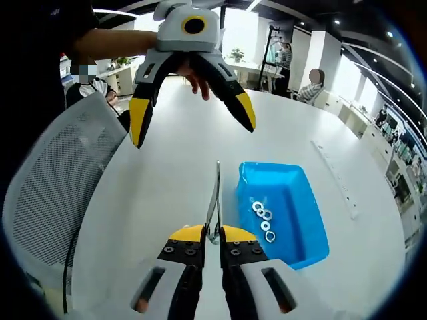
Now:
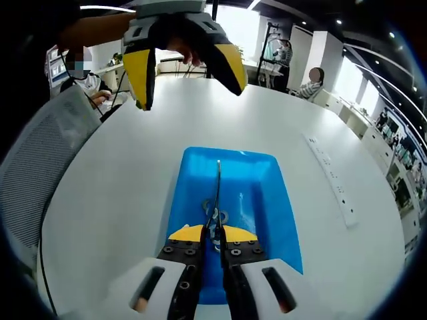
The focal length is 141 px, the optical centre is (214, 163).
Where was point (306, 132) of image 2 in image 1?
[314, 139]
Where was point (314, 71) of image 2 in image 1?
[314, 72]
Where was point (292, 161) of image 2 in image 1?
[307, 167]
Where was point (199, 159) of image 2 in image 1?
[247, 171]
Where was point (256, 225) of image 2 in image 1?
[290, 219]
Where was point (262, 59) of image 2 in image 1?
[264, 62]
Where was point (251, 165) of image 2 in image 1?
[283, 174]
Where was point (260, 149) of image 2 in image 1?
[283, 159]
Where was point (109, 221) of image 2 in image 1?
[168, 232]
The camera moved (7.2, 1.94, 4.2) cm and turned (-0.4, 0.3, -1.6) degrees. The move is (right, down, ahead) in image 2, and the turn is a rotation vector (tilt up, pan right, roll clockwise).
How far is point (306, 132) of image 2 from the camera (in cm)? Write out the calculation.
Same point in image 1: (314, 139)
Lens distortion: too large to triangulate
Depth ≈ 36.2 cm
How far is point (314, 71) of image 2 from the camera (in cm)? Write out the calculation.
Same point in image 1: (314, 72)
Lens distortion: too large to triangulate
Depth ≈ 126.4 cm
